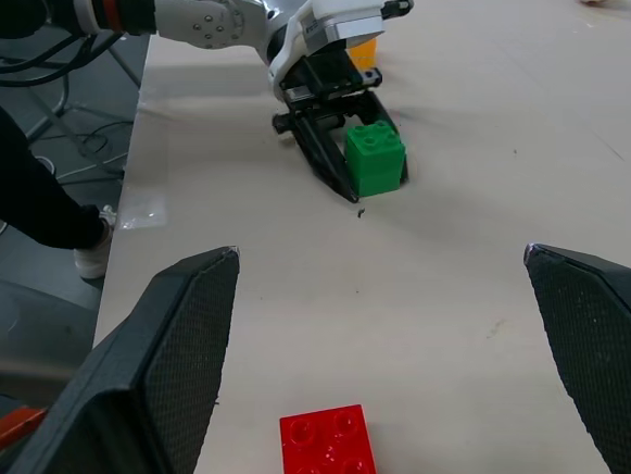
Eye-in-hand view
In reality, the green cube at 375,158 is 1.6 in wide.
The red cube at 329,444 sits 6.0 in from the camera.
